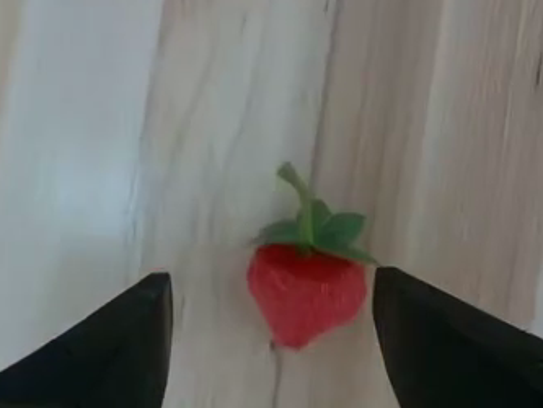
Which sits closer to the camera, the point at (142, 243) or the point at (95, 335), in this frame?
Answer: The point at (95, 335) is nearer.
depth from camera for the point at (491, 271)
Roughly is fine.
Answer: Approximately 172mm.
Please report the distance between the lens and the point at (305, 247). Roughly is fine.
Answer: The point at (305, 247) sits about 150mm away.
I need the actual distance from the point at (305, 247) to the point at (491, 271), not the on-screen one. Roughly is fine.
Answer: About 64mm.
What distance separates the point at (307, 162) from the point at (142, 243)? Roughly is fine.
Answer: That's roughly 57mm.
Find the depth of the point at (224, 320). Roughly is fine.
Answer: About 163mm from the camera.
